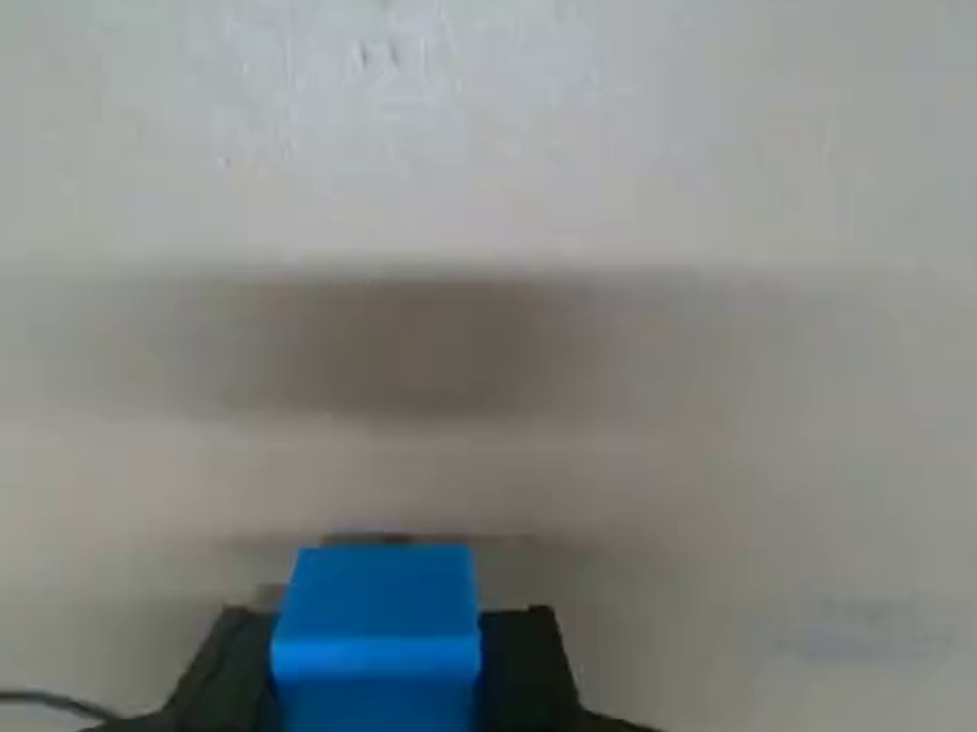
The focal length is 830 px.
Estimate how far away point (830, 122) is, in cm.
15.6
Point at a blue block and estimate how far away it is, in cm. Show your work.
Position in the image: (376, 654)
Edge pixels: (274, 678), (476, 678)
Span in pixels = 476 − 274 = 202 px
Physical span ≈ 3.0 cm
Distance = focal length × physical span / span in pixels = 830 × 3.0 / 202 = 12.3 cm
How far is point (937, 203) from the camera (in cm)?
16.0
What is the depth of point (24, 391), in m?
0.168
